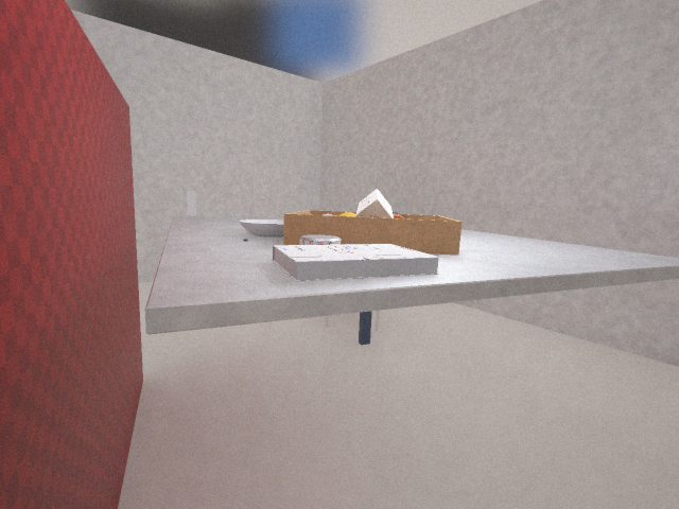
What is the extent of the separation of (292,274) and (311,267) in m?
0.036

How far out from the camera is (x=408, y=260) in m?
0.551

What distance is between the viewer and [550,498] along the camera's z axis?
1.185 metres

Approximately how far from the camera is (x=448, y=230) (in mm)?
787

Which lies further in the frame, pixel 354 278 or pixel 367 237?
pixel 367 237

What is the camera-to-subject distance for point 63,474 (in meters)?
0.626

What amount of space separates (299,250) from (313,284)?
119mm

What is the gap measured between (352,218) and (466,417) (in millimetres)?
1281

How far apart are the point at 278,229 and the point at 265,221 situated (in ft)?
0.536

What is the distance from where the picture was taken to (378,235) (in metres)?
0.805

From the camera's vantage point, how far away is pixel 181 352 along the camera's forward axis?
2.162 meters

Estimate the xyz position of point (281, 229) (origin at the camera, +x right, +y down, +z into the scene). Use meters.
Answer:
(-0.158, -0.068, 0.970)

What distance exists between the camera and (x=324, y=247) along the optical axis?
0.628 m

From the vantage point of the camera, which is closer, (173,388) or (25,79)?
(25,79)

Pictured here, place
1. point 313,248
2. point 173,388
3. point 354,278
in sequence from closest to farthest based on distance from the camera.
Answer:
point 354,278
point 313,248
point 173,388

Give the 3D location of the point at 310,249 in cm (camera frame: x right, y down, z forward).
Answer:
(-4.9, -0.8, 59.6)

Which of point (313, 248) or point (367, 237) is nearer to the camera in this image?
point (313, 248)

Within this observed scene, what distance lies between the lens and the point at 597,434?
1.534 metres

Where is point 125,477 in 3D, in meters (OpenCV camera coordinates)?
(-0.726, 0.758, 1.205)

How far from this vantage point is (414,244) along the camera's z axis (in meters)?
0.800

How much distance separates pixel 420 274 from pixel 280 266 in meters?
0.226

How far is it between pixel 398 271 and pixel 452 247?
29.6 centimetres

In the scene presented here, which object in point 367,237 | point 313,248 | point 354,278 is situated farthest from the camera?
point 367,237
